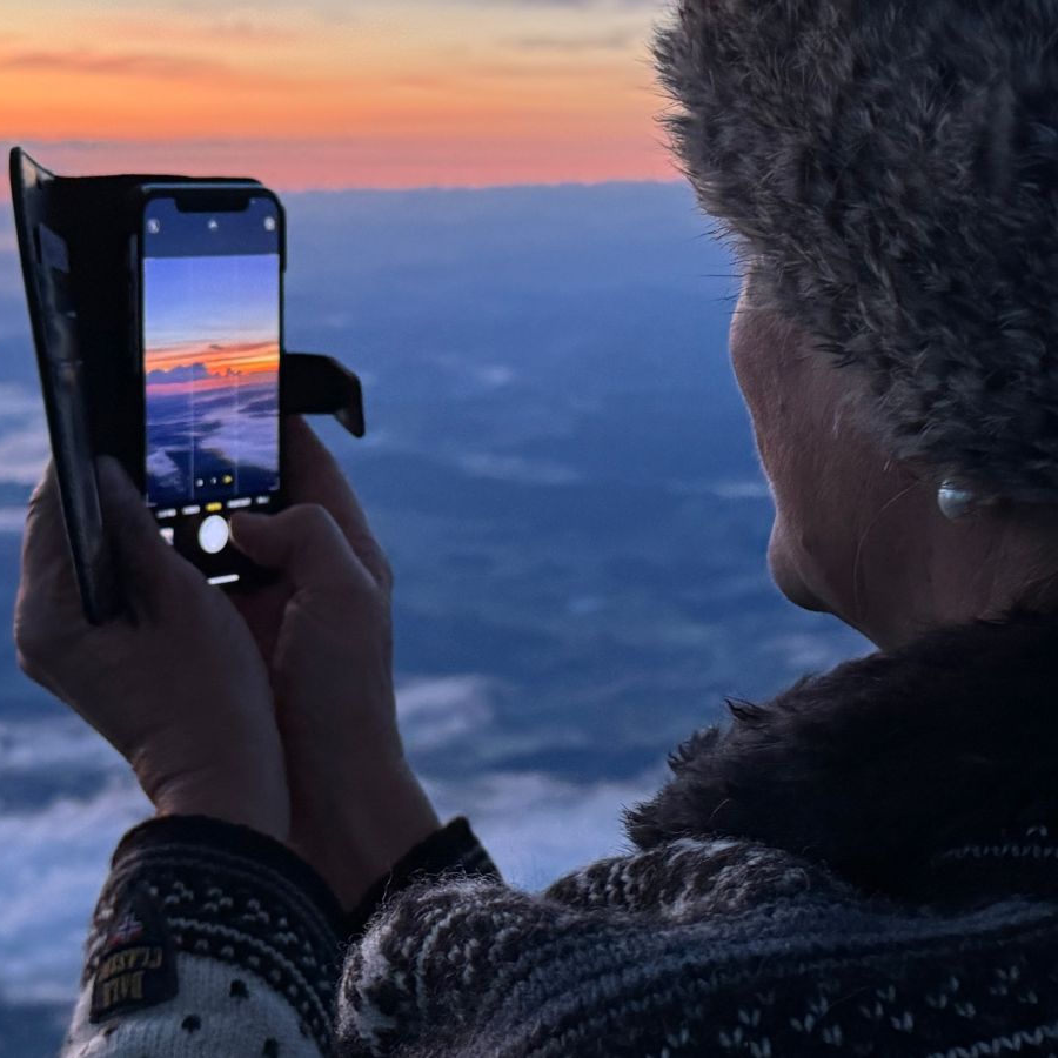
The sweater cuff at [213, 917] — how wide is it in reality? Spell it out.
Eight centimetres
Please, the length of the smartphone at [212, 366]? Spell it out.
Fourteen centimetres
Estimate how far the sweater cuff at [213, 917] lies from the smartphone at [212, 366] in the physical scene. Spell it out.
Twenty-one centimetres
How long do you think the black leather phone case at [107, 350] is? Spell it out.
Seventeen centimetres
